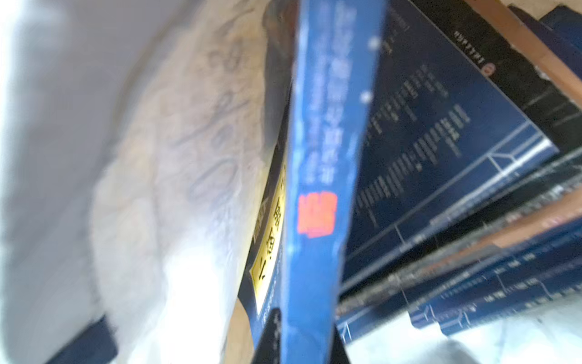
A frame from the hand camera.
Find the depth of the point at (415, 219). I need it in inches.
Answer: The camera is 5.8 in from the point at (415, 219).
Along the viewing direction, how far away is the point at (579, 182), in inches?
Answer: It's roughly 4.7 in from the lens.
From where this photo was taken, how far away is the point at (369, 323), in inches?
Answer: Around 8.4 in.
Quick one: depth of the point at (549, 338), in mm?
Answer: Looks like 177 mm.
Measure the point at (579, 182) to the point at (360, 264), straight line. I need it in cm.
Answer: Best guess: 9.8 cm.
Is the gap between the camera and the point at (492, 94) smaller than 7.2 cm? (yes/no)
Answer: No.
